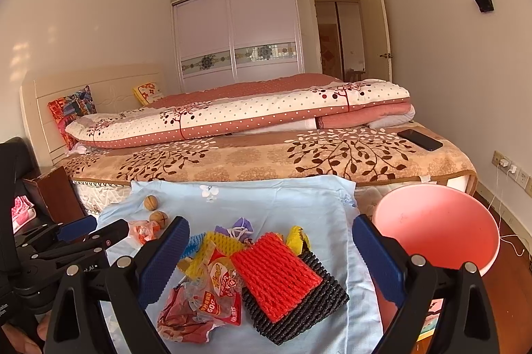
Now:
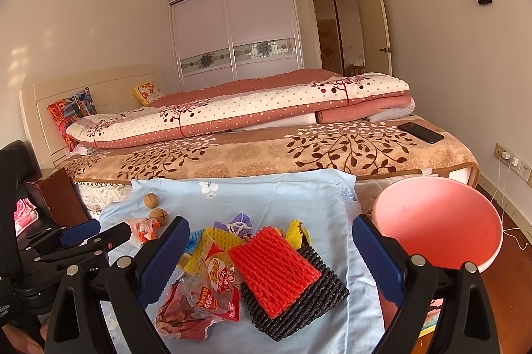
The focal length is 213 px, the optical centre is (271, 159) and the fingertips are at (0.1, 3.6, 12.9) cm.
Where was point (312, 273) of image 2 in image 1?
[313, 279]
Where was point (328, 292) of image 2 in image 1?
[328, 297]
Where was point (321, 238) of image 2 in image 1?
[321, 244]
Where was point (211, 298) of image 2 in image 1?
[214, 303]
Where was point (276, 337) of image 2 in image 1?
[278, 341]
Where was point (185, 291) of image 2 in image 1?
[187, 295]
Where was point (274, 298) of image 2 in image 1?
[276, 303]
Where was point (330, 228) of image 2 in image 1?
[330, 234]
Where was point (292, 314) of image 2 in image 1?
[294, 319]
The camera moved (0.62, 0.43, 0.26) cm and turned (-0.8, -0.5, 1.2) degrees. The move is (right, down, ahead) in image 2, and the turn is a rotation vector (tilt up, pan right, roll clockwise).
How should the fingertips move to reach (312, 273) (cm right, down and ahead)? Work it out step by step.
Same point in image 1: (313, 279)
Lens distortion: too large to triangulate
Depth ≈ 17.8 cm
Right of the camera ≈ 3.9 cm
Down from the camera ≈ 10.9 cm
From the fingertips = (right, down, depth) - fingertips = (3.9, 10.9, 17.8) - (0.1, 3.6, 12.9) = (3.8, 7.3, 4.9) cm
Would closing now pinch that exact spot? no
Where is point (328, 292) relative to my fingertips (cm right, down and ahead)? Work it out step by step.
Same point in image 1: (328, 297)
Lens distortion: too large to triangulate
Depth ≈ 17.3 cm
Right of the camera ≈ 5.6 cm
Down from the camera ≈ 13.0 cm
From the fingertips = (right, down, depth) - fingertips = (5.6, 13.0, 17.3) - (0.1, 3.6, 12.9) = (5.5, 9.4, 4.4) cm
Would closing now pinch that exact spot? no
